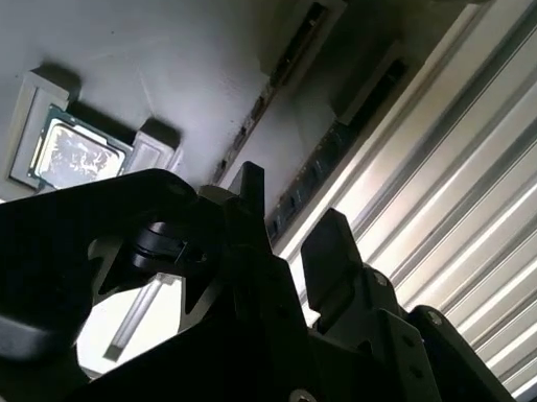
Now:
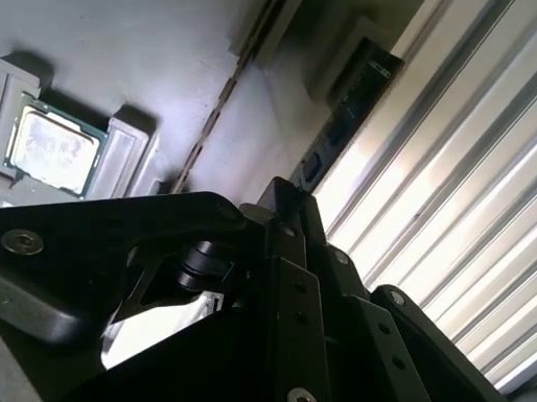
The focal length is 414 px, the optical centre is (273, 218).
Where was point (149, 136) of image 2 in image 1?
[174, 149]
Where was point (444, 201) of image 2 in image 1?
[460, 220]
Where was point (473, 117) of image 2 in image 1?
[493, 139]
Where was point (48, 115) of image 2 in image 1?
[75, 128]
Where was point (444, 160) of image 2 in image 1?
[465, 176]
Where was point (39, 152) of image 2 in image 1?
[64, 164]
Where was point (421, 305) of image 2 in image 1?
hidden
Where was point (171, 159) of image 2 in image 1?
[194, 171]
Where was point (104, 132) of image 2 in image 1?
[130, 145]
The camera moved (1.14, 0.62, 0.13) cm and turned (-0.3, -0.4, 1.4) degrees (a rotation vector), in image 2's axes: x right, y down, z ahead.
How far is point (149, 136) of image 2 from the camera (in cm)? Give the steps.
Match in image 1: (174, 149)
Lens distortion: small
Corrected for the turn = (174, 149) rotated by (0.3, 0.4, -1.4) degrees = (175, 149)
Disparity in x = 175 − 149 = 26 px
Pixels from centre = 175 − 273 = -98 px
Depth = (focal length × move right − pixels from centre × move ahead) ÷ disparity = (414 × 1.14 − (-98) × 0.13) ÷ 26 = (471.96 − (-12.74)) ÷ 26 = 484.7 ÷ 26 = 18.6 cm
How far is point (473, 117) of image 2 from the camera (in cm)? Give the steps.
Match in image 1: (493, 139)
Lens distortion: small
Corrected for the turn = (493, 139) rotated by (0.3, 0.4, -1.4) degrees = (495, 131)
Disparity in x = 495 − 473 = 22 px
Pixels from centre = 495 − 273 = 222 px
Depth = (focal length × move right − pixels from centre × move ahead) ÷ disparity = (414 × 1.14 − 222 × 0.13) ÷ 22 = (471.96 − 28.86) ÷ 22 = 443.1 ÷ 22 = 20.1 cm
